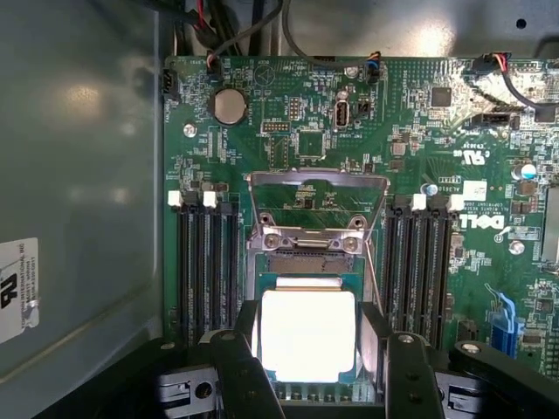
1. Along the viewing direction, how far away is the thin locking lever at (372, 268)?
19.7 centimeters
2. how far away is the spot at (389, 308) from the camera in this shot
20.4 centimeters
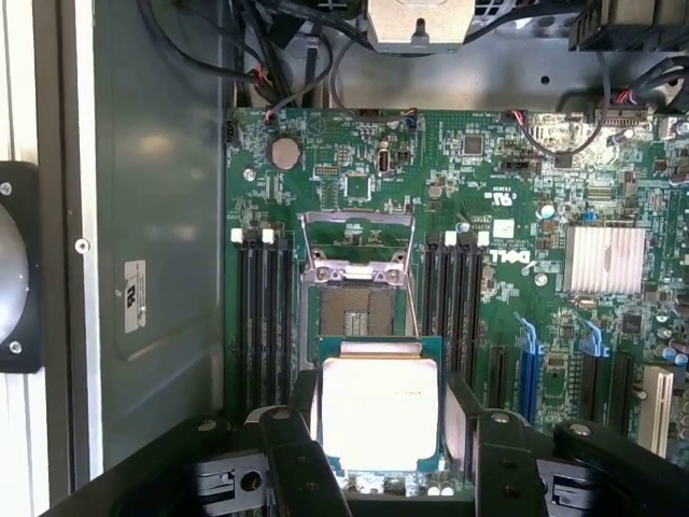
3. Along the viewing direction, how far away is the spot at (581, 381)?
28.0 centimeters
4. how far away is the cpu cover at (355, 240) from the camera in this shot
28.2 centimeters
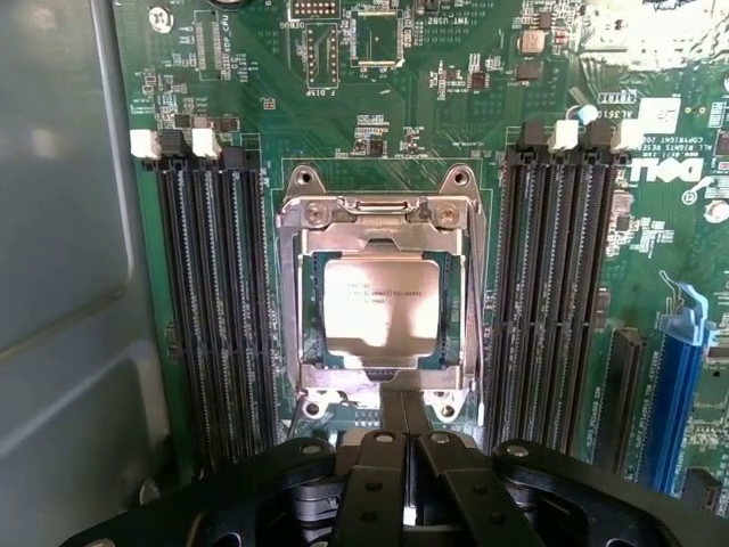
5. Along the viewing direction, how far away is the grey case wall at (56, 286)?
12.9 centimeters
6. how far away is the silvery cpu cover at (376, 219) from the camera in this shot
15.9 centimeters
